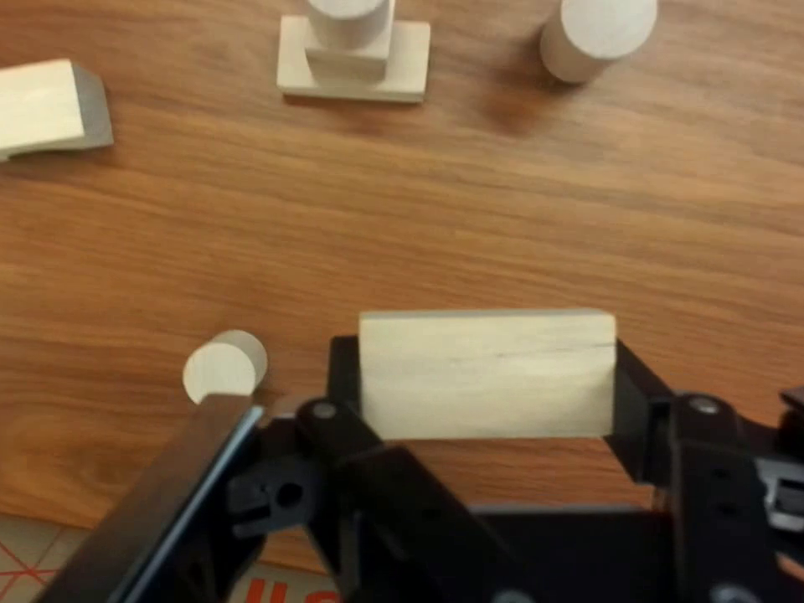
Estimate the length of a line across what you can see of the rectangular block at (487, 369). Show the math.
Real span: about 3.1 cm
Endpoints: (487, 311), (488, 438)
Apparent span = sqrt((488 - 487)^2 + (438 - 311)^2) = 127 px
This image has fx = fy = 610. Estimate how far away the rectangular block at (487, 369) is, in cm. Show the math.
Depth = focal length * real span / apparent span = 610 * 3.1 / 127 = 14.9 cm
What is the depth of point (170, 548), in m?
0.09
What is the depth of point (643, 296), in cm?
27.4
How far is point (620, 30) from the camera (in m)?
0.20
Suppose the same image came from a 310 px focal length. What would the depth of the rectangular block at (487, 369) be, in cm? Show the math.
Depth = focal length * real span / apparent span = 310 * 3.1 / 127 = 7.6 cm
